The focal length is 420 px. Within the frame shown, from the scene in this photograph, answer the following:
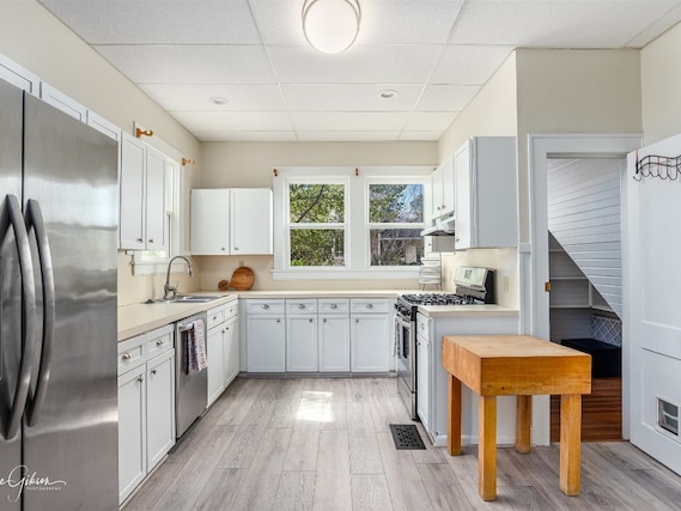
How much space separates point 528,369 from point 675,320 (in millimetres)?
1015

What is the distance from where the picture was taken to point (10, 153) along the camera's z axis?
1.09 meters

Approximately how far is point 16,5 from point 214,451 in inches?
109

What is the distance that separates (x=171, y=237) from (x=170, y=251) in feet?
0.56

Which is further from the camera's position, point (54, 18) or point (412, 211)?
point (412, 211)

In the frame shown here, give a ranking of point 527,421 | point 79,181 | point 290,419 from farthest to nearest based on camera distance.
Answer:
point 290,419 > point 527,421 > point 79,181

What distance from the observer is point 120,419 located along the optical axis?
1979 millimetres

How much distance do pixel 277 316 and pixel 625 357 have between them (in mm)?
2973

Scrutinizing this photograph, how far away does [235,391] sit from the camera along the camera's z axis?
392 centimetres

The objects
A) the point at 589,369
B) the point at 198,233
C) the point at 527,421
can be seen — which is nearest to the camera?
the point at 589,369

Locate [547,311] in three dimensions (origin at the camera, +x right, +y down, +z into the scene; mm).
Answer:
(1389, 378, 2846)

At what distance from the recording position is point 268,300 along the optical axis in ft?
14.2

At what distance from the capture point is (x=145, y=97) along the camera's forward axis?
138 inches

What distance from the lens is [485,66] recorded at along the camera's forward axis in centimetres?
311

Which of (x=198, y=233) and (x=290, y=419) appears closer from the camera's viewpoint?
(x=290, y=419)

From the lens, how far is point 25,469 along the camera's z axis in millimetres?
1143

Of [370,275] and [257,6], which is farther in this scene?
[370,275]

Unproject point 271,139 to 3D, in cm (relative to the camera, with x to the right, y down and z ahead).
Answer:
(-81, -135, 484)

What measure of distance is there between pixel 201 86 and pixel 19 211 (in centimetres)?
261

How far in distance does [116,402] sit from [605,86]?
136 inches

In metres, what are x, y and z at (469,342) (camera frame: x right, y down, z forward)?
(0.79, 0.54, 2.59)

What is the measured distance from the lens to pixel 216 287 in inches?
192

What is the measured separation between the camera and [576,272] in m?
4.85
